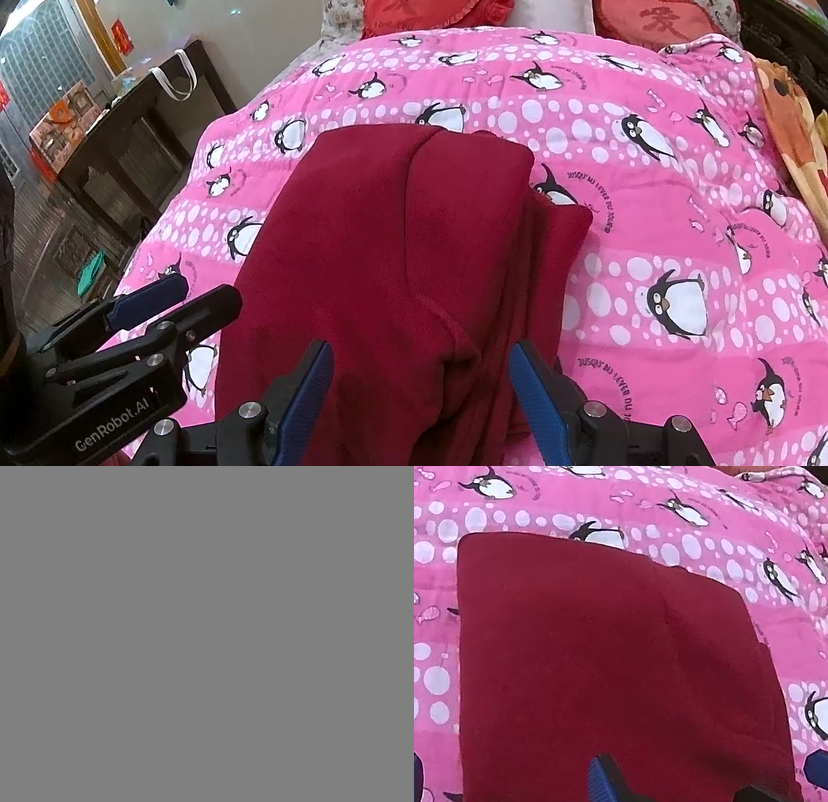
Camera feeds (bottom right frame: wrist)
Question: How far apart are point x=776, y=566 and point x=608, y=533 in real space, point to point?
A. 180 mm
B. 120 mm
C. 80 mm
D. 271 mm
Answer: A

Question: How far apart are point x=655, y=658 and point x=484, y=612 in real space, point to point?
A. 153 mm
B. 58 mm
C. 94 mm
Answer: C

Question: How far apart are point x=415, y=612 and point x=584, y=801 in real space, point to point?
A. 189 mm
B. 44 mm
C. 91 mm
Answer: A

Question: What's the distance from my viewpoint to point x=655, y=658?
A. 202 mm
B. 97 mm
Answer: A

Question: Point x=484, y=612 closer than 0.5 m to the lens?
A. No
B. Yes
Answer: B

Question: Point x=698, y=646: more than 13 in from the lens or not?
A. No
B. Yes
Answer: A

